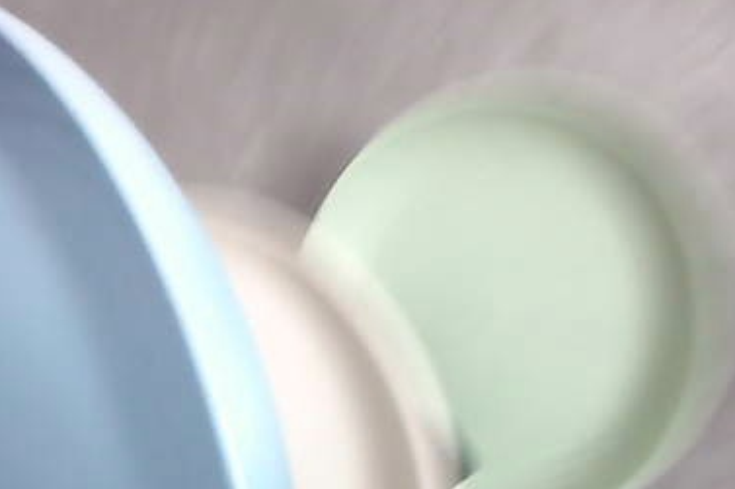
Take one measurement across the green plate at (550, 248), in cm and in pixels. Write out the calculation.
Real size ≈ 18.5 cm
Opposite edges: (440, 99), (656, 472)
Apparent size = √((656 - 440)² + (472 - 99)²) = 431 px
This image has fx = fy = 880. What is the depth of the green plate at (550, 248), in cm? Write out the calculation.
Depth = focal length · real size / apparent size = 880 · 18.5 / 431 = 37.8 cm
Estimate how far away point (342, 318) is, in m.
0.285
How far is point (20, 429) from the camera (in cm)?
17.9
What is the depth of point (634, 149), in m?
0.370
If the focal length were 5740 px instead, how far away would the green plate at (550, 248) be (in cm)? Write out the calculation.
Depth = focal length · real size / apparent size = 5740 · 18.5 / 431 = 246.4 cm
